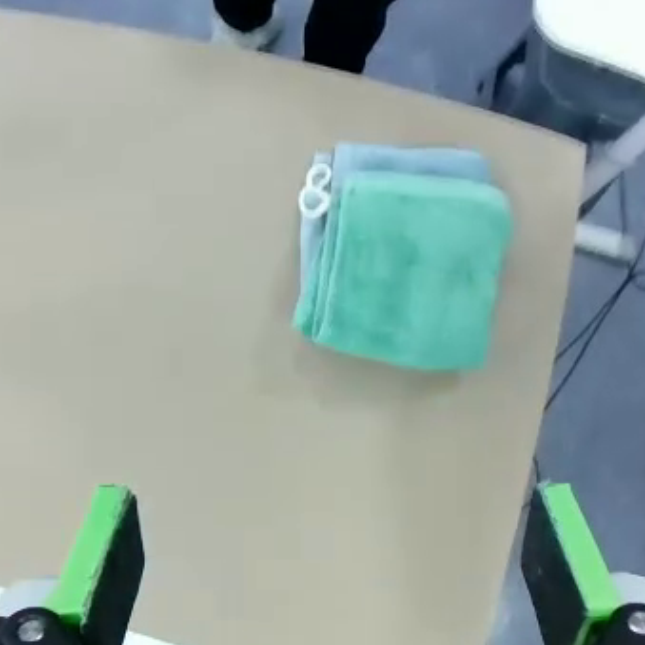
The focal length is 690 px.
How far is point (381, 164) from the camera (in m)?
0.672
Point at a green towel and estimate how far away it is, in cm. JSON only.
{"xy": [404, 282], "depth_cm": 60.0}
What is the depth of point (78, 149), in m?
0.674
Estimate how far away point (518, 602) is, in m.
1.522
